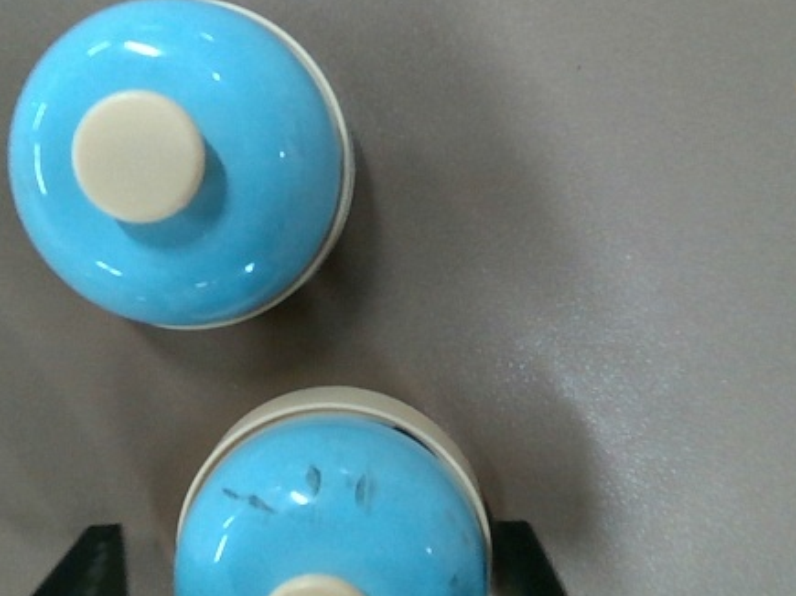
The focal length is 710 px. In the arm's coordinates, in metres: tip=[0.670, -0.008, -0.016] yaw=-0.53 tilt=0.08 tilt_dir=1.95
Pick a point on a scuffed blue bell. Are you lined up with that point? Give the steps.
Scuffed blue bell: pixel (330, 573)
Where the gripper would land: (309, 541)
Gap right in the image ≈ 0.010 m
Gap up in the image ≈ 0.019 m, after correcting for the viewing angle (in raw pixels, the point is below the landing spot)
Image right, in the arm's axes = (cos(yaw), sin(yaw)) = (cos(-0.53), sin(-0.53)) = (0.863, -0.506)
Image up, in the arm's axes = (-sin(yaw), cos(yaw)) = (0.506, 0.863)
Move = gap right · image right + gap up · image up = 0.010 · (0.863, -0.506) + 0.019 · (0.506, 0.863) = (0.018, 0.011) m
Target = tip + move = (0.670, -0.008) + (0.018, 0.011) = (0.688, 0.003) m
Distance to move = √(0.018² + 0.011²) = 0.021 m
Lined up (within 0.02 m)? 0.021 ≥ 0.02, so no
